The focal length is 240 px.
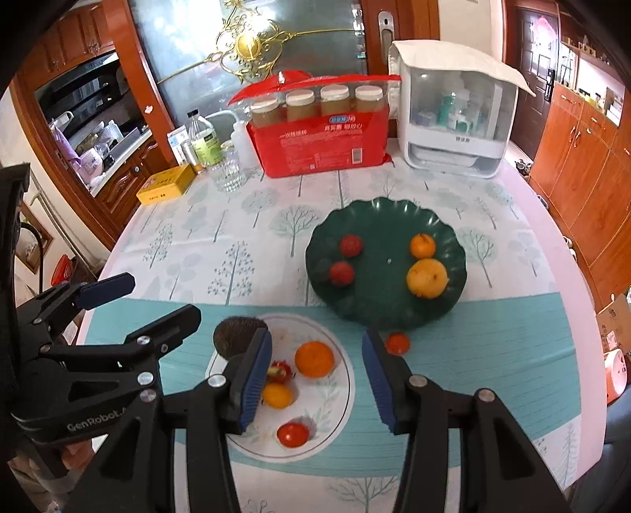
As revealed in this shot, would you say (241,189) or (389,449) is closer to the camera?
(389,449)

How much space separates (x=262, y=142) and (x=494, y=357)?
548 millimetres

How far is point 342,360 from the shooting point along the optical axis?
28.7 cm

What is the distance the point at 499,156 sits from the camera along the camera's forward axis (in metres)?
0.37

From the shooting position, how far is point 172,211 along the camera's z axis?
53.5 centimetres

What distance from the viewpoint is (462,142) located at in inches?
14.69

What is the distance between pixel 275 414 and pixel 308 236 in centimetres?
28.2

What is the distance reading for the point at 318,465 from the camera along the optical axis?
21.5cm

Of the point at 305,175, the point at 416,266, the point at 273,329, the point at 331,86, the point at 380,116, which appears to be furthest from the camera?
the point at 305,175

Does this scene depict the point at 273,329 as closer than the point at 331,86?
Yes

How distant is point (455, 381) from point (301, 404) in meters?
0.20

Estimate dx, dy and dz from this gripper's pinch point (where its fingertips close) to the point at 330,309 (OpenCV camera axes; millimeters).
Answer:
(18, 16, 200)

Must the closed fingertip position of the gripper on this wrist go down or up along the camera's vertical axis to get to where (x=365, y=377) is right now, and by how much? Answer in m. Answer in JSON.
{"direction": "down", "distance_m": 0.093}

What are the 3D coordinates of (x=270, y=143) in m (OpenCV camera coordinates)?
(-0.093, -0.258, 0.431)

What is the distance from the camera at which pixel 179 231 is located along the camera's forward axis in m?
0.48

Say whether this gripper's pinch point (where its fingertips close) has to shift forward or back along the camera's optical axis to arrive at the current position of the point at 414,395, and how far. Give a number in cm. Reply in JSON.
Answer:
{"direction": "back", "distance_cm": 6.2}

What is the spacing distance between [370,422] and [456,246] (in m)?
0.28

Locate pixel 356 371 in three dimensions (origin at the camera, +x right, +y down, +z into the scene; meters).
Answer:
(0.049, 0.123, 0.277)

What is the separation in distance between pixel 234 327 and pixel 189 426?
0.23 metres

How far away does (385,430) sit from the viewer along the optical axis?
229 millimetres

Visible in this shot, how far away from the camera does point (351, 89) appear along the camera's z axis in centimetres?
36.3

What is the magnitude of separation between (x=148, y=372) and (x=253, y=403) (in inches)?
1.83

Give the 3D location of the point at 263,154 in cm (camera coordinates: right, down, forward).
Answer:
(-11.4, -24.9, 46.5)

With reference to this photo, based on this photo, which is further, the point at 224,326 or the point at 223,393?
the point at 224,326

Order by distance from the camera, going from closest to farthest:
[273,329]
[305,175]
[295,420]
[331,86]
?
[295,420]
[273,329]
[331,86]
[305,175]

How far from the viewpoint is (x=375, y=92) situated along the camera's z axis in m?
0.35

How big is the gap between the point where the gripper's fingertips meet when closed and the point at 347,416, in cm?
18.3
